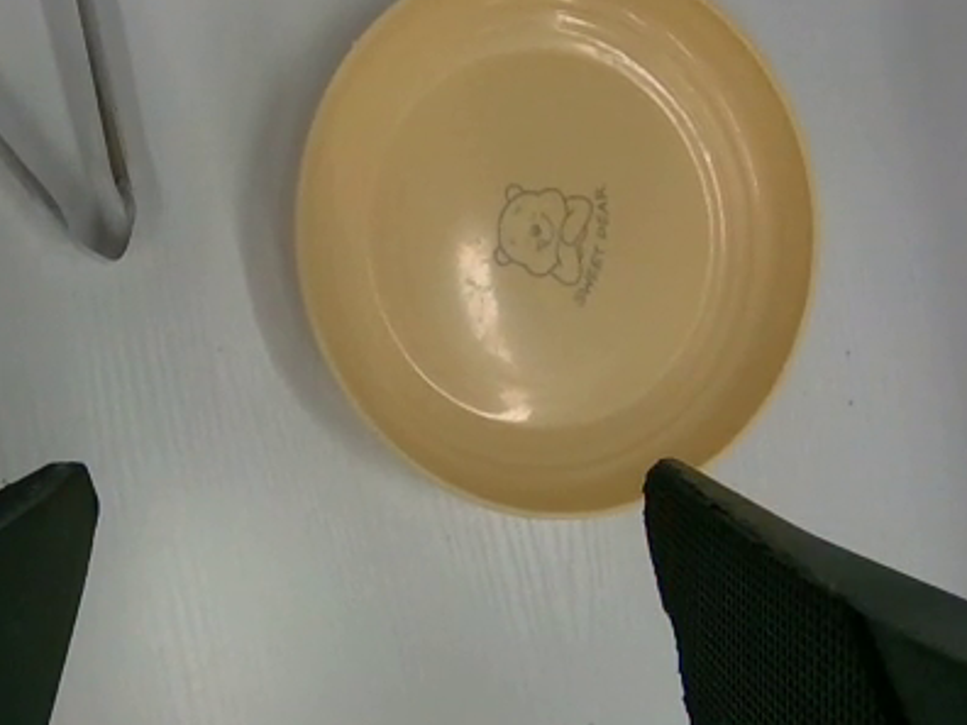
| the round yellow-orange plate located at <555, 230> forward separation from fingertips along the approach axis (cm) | 18 |
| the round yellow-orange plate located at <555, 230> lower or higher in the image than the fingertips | higher |
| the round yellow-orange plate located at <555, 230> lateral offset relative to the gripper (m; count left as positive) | -0.07 |
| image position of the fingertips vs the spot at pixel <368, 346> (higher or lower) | lower |
